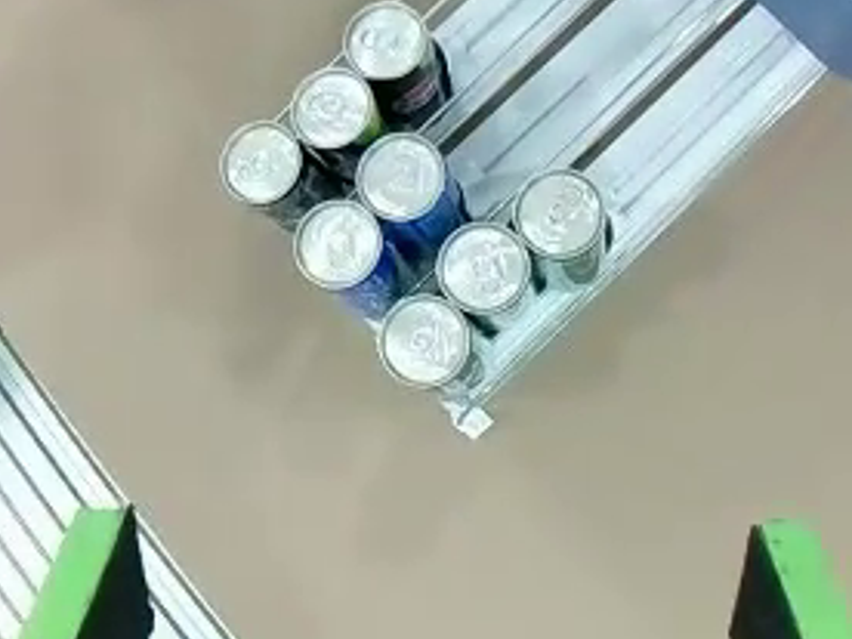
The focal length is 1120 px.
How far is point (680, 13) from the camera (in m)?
0.768
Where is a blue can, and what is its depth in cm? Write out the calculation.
Pixel: (409, 186)
Opposite edges: (380, 219), (446, 169)
Apparent size = sqrt((446 - 380)^2 + (219 - 169)^2) = 83 px
True size: about 4.7 cm
Depth = focal length * true size / apparent size = 1120 * 4.7 / 83 = 63.4 cm
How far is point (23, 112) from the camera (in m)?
0.848
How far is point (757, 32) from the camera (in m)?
0.755
